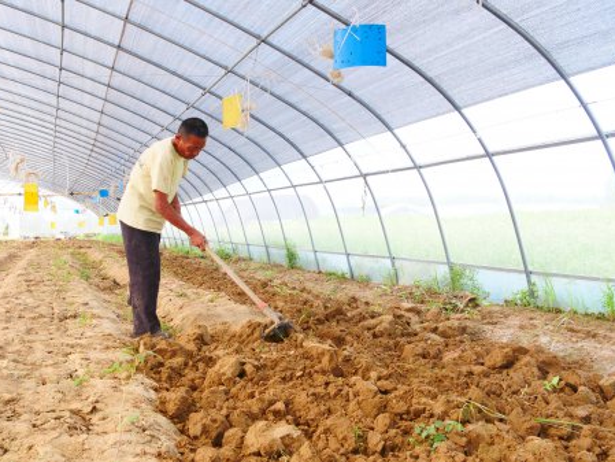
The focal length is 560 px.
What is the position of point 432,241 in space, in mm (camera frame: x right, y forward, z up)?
(2212, 10039, -195)

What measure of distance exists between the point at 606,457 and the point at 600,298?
16.8 ft

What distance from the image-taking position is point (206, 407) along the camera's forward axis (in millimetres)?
3223

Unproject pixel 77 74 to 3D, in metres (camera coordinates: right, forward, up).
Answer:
(-5.14, 12.32, 3.49)

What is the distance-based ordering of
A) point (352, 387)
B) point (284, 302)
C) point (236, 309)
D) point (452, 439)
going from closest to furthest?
point (452, 439) → point (352, 387) → point (236, 309) → point (284, 302)

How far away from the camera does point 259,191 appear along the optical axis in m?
16.9

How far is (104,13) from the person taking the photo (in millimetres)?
8866

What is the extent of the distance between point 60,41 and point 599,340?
10.3 meters

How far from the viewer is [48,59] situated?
11794 millimetres

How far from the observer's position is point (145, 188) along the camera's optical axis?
4.70 metres

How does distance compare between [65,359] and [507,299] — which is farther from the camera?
[507,299]

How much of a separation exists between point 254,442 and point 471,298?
613cm

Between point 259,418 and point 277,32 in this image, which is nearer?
point 259,418

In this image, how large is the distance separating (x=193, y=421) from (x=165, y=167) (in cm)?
224

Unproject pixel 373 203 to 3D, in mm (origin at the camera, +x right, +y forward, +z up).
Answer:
(1324, 11359, 553)

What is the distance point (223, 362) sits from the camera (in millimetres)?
3820

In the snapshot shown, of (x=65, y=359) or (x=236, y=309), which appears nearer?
(x=65, y=359)

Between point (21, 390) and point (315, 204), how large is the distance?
11.0m

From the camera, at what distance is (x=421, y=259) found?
10307 mm

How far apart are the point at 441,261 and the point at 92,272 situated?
25.9ft

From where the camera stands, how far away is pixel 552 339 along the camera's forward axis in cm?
592

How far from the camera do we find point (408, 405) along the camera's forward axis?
303 centimetres

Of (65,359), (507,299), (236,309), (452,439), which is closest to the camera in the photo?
(452,439)
